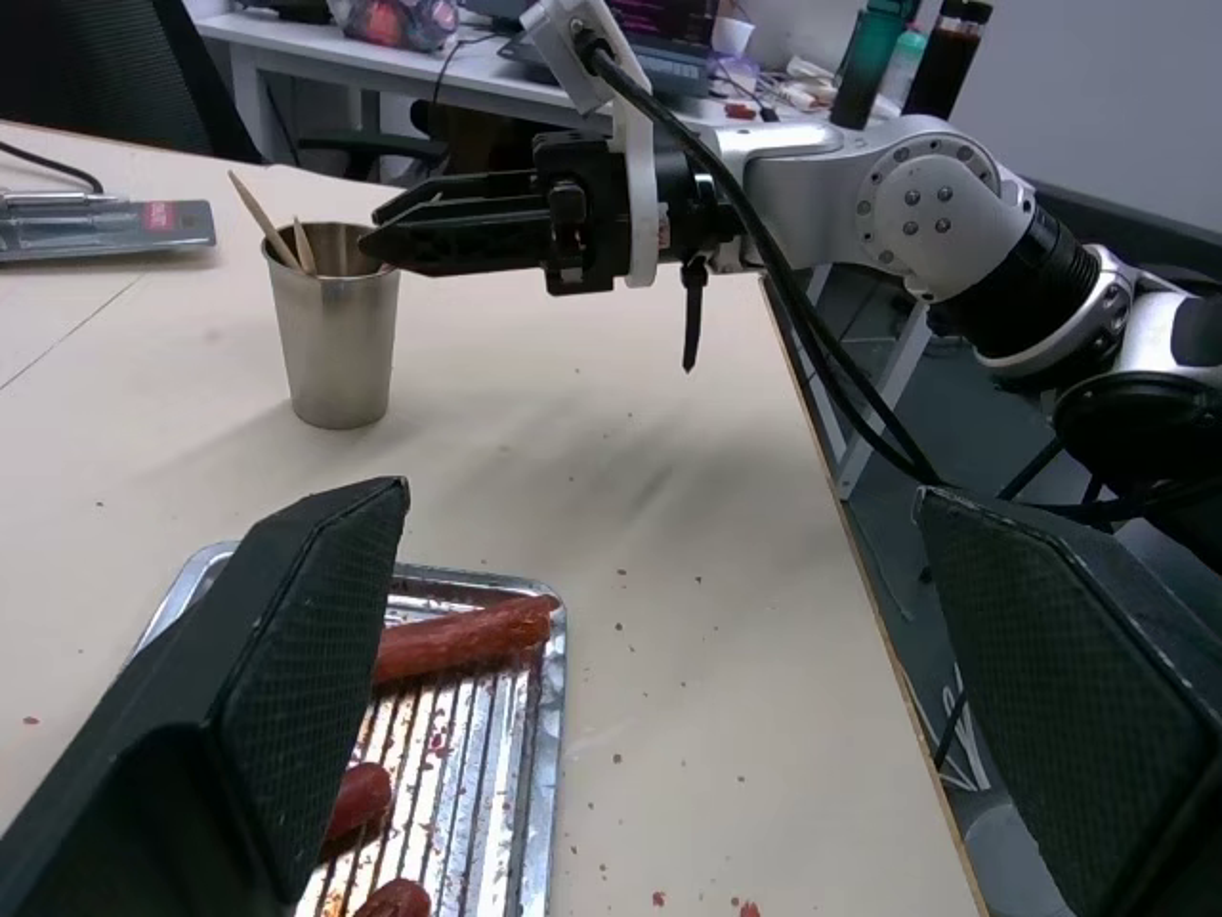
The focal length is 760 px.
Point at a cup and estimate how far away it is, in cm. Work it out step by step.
Location: (337, 314)
Endpoints: (322, 224), (362, 425)
Size in pixels = √((362 - 322)² + (425 - 224)²) = 205 px
Physical size ≈ 10.0 cm
Distance = focal length · physical size / size in pixels = 760 · 10.0 / 205 = 37.1 cm
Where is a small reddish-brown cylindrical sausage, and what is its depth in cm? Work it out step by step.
Location: (447, 640)
Endpoints: (459, 614), (470, 662)
Size in pixels = √((470 - 459)² + (662 - 614)²) = 49 px
Physical size ≈ 1.7 cm
Distance = focal length · physical size / size in pixels = 760 · 1.7 / 49 = 26.4 cm
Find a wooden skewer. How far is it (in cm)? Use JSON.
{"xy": [281, 253], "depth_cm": 34.8}
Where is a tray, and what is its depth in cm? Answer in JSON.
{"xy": [464, 740], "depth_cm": 25.0}
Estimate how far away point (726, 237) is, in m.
0.315
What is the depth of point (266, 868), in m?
0.065
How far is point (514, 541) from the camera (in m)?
0.337
